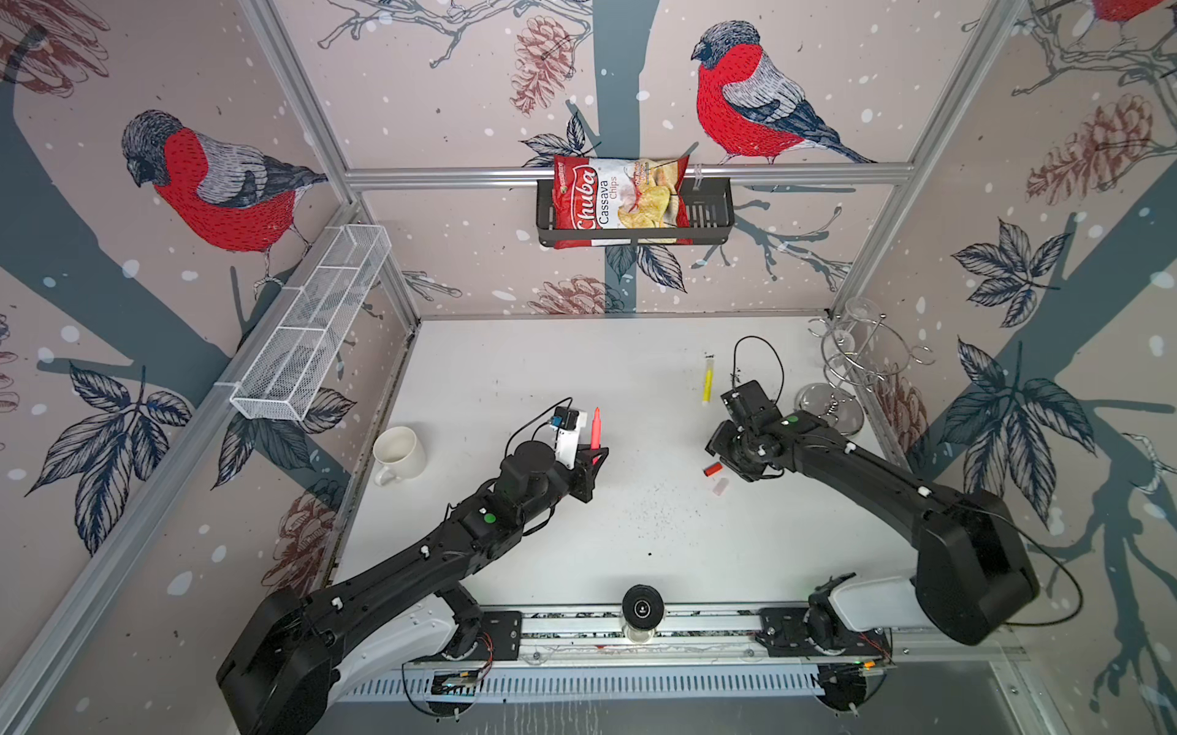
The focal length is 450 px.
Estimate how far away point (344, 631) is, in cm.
43.1
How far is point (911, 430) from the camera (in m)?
0.976
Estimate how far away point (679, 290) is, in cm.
123.1
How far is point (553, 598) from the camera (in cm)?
79.3
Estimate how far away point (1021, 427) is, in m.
0.708
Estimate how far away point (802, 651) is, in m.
0.727
